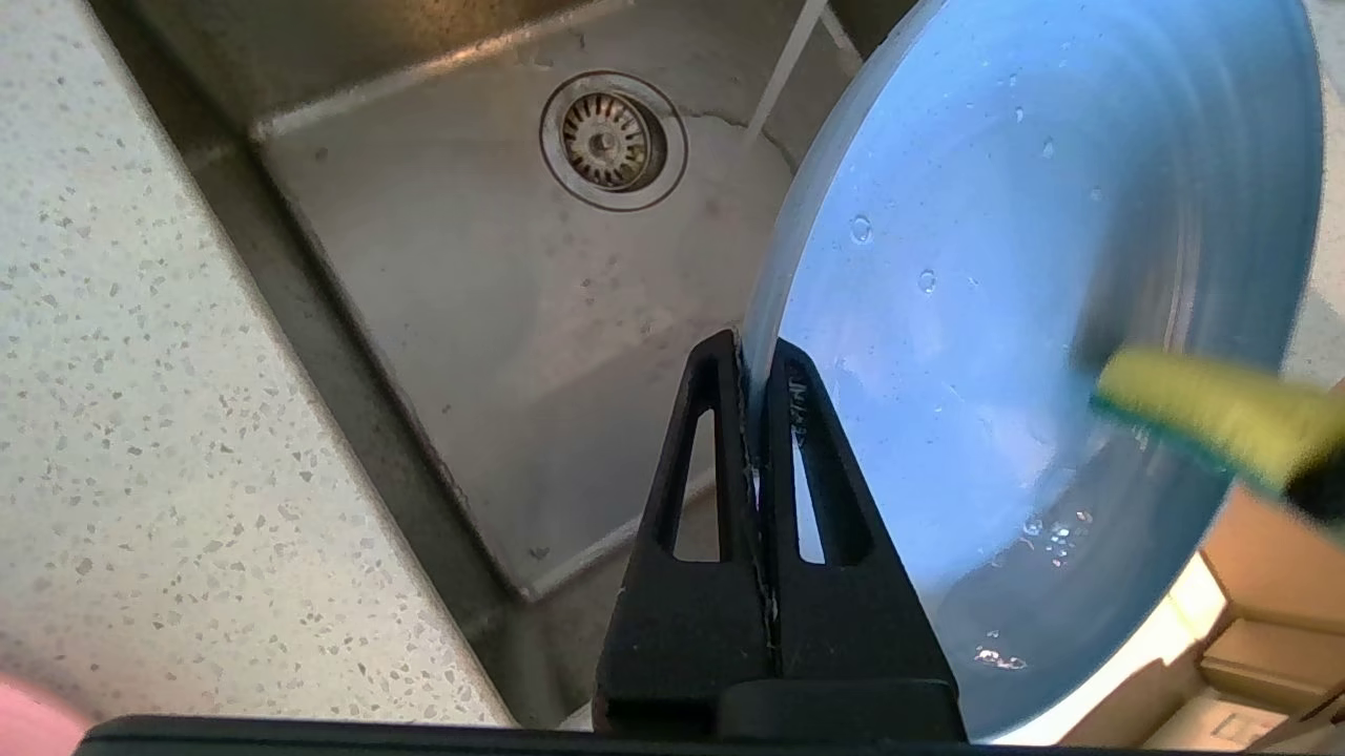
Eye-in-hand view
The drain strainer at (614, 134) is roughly 11.8 cm across.
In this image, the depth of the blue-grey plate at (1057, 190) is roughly 18.5 cm.
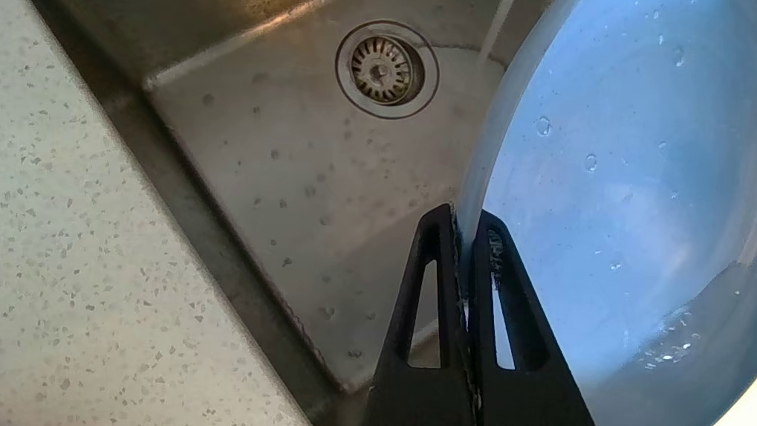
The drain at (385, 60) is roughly 12.0 cm across.
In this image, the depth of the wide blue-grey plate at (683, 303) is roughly 21.5 cm.
